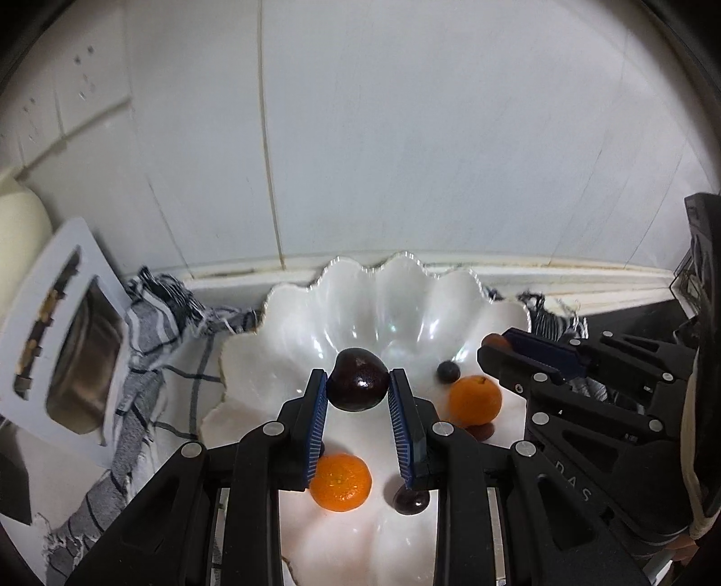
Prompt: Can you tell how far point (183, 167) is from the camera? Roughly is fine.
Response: Estimated at 17 cm.

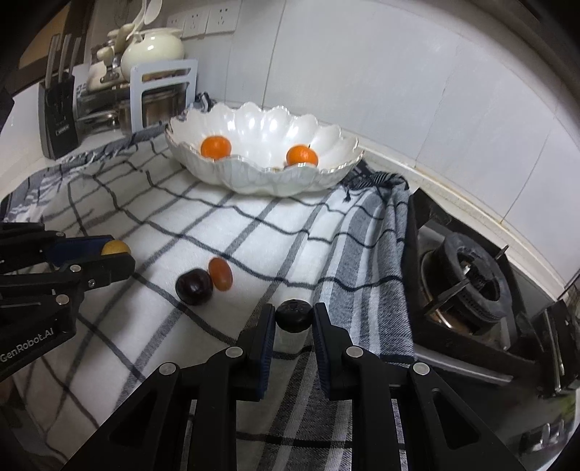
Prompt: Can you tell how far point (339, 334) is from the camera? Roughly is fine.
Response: Estimated at 9 cm.

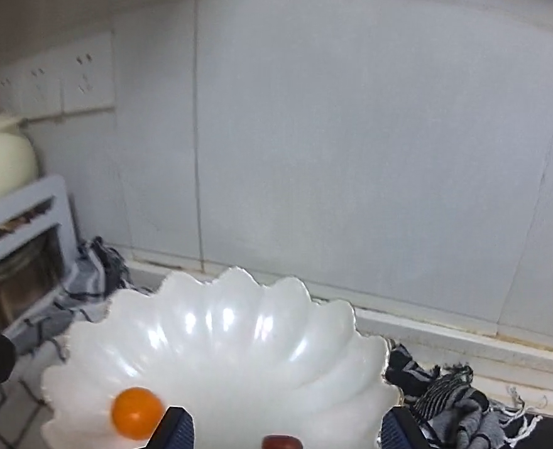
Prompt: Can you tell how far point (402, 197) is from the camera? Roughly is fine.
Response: Estimated at 35 cm.

